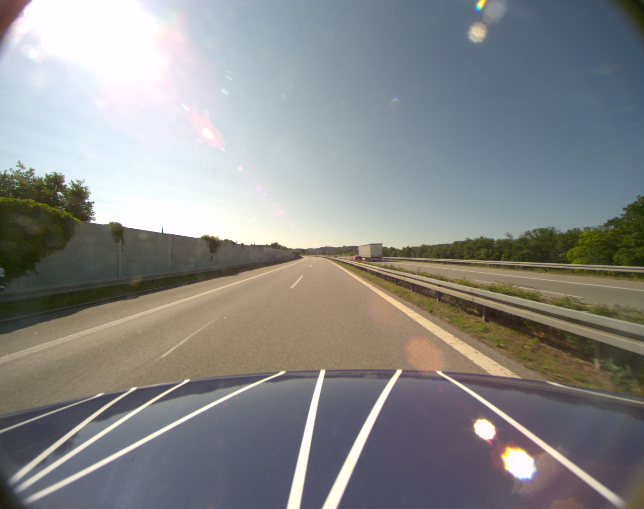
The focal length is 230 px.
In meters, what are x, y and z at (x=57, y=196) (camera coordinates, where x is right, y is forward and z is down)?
(-17.29, 14.72, -3.93)

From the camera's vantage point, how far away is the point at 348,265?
1159 inches

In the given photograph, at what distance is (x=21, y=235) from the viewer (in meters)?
8.00

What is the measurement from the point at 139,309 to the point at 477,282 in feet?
55.9

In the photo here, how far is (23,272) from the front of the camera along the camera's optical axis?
804 centimetres

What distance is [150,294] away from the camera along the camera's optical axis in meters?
10.8

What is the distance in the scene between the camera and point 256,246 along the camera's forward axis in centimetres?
3847

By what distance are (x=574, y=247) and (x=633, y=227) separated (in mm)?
20085

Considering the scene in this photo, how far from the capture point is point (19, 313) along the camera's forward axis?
651 cm

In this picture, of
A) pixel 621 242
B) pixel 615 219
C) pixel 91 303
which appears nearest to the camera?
pixel 91 303

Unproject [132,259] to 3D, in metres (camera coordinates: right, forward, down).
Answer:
(-10.84, 12.82, 0.13)

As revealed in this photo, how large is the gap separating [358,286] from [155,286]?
10565 millimetres

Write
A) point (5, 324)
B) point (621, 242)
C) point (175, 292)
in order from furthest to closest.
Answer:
1. point (621, 242)
2. point (175, 292)
3. point (5, 324)

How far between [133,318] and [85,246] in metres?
6.89

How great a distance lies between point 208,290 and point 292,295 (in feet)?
16.9

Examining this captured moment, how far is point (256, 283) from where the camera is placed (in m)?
13.8

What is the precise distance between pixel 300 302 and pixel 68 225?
33.1 feet

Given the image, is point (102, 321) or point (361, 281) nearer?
point (102, 321)

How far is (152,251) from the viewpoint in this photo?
567 inches

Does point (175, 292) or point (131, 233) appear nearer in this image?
point (175, 292)

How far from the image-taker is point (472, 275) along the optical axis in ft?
56.9

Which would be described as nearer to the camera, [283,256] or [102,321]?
[102,321]

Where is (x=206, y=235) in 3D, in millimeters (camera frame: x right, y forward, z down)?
(-11133, 21469, -2032)
